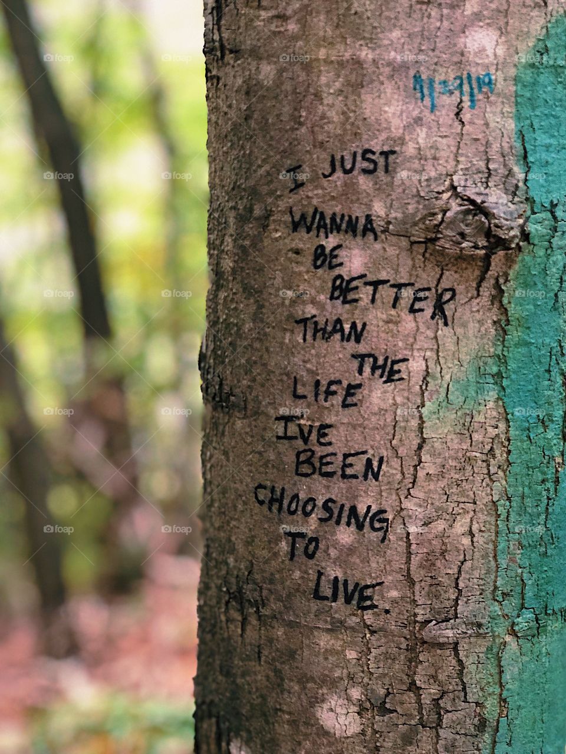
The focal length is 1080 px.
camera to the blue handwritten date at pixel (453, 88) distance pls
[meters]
It's roughly 0.832 meters from the lens.

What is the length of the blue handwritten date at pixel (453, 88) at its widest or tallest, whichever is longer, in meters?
Estimated 0.063 meters.

